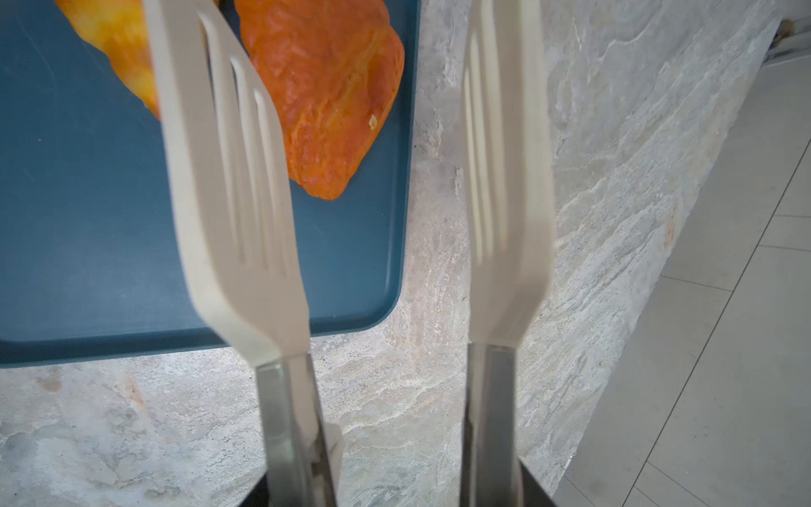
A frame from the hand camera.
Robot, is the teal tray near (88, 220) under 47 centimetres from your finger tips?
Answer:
Yes.
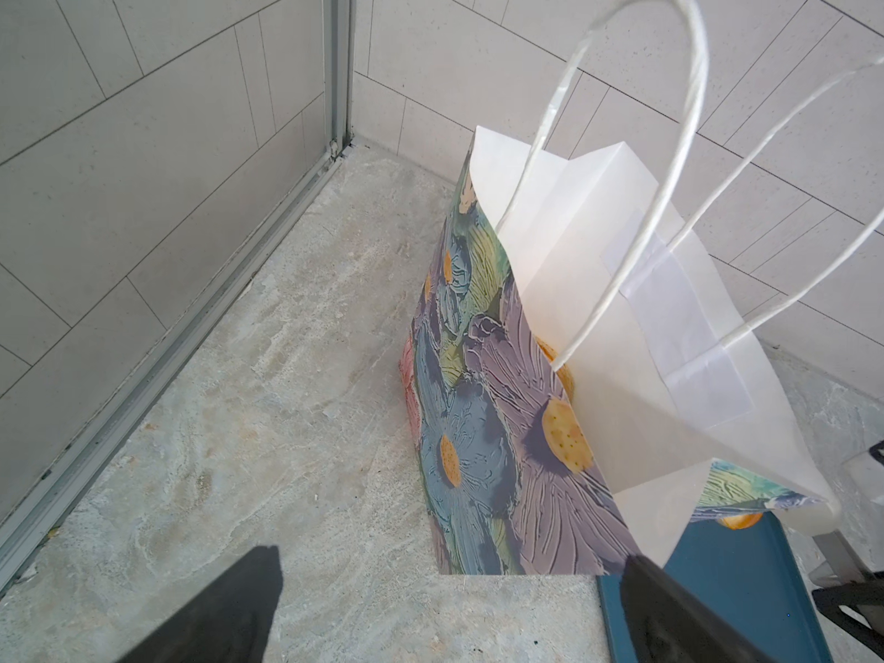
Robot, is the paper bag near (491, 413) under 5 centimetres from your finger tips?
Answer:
No.
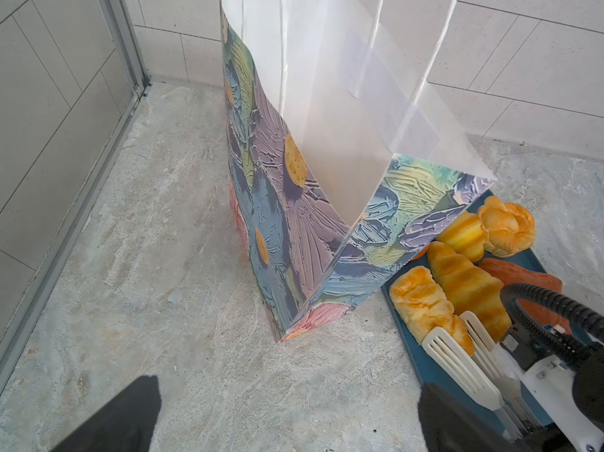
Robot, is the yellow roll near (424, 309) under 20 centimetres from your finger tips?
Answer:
No.
